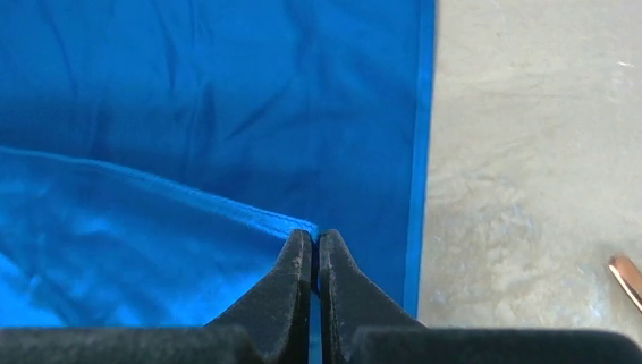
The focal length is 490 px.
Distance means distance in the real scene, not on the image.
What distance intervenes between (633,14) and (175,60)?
29.2 cm

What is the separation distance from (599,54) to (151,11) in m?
0.302

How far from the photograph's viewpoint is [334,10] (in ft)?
1.069

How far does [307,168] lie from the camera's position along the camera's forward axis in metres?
0.316

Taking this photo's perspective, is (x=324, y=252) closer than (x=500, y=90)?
Yes

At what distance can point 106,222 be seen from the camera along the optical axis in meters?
0.262

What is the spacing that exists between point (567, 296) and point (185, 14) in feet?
1.020

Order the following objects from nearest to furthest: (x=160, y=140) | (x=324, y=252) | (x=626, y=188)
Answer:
1. (x=324, y=252)
2. (x=626, y=188)
3. (x=160, y=140)

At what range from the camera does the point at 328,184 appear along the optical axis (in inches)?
12.24

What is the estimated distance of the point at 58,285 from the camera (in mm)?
275

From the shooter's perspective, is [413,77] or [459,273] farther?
[413,77]

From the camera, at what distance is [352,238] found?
30.2 centimetres

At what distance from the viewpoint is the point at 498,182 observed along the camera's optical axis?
0.932 ft

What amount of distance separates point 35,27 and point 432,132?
327 mm

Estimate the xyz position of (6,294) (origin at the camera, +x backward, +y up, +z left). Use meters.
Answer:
(-0.285, -0.066, 0.184)

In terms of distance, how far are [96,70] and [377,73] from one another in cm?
21.4

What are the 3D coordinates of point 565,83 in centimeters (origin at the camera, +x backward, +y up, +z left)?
(-28.2, 5.7, -14.0)

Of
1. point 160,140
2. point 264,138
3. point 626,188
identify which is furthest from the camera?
point 160,140

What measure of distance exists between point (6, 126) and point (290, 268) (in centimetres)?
37.7

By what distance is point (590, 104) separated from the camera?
276mm

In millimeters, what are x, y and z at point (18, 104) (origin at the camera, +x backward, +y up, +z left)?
(-389, 61, 240)

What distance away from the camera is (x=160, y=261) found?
251mm

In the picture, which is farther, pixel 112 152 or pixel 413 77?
pixel 112 152
